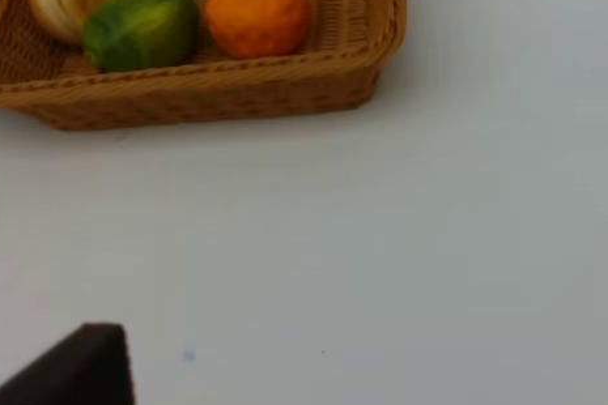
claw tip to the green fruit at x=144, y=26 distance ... 17.7 inches
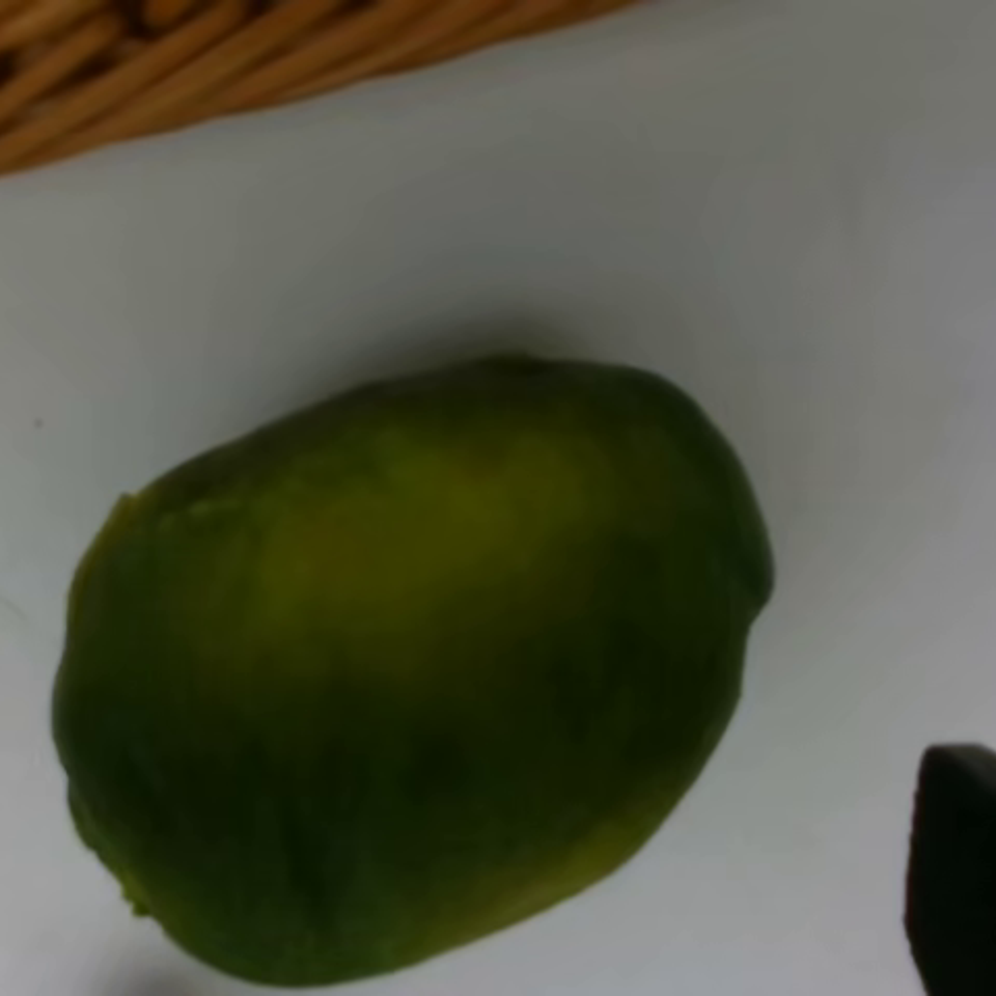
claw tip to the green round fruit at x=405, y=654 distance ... 0.7 inches
